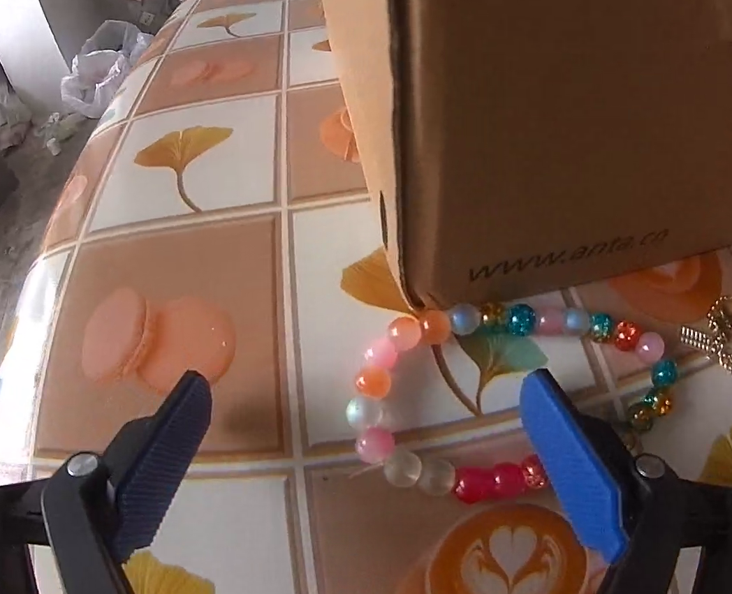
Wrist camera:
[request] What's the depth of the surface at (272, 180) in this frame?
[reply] 179 mm
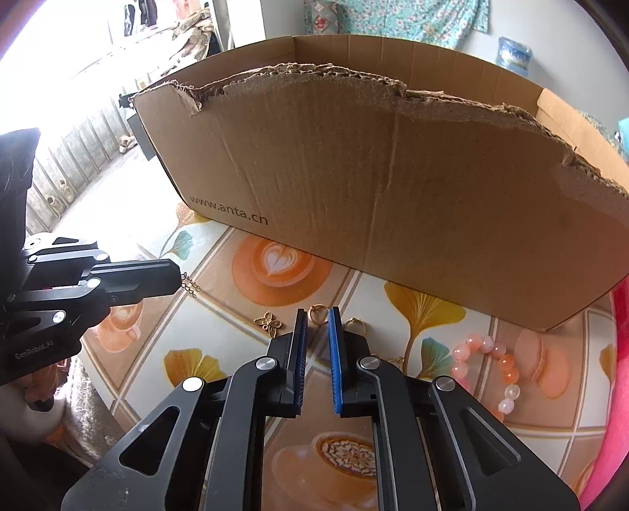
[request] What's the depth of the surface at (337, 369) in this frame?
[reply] 79 mm
